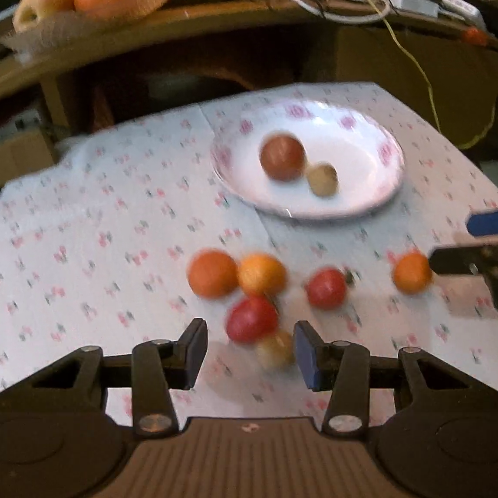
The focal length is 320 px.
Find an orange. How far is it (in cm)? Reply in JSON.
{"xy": [262, 275], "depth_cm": 21.3}
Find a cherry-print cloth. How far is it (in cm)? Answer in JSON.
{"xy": [89, 243], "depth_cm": 26.7}
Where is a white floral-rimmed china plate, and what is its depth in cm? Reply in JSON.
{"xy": [342, 137], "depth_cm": 32.6}
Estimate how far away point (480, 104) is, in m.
0.51
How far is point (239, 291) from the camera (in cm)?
23.3
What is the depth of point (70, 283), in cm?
24.0
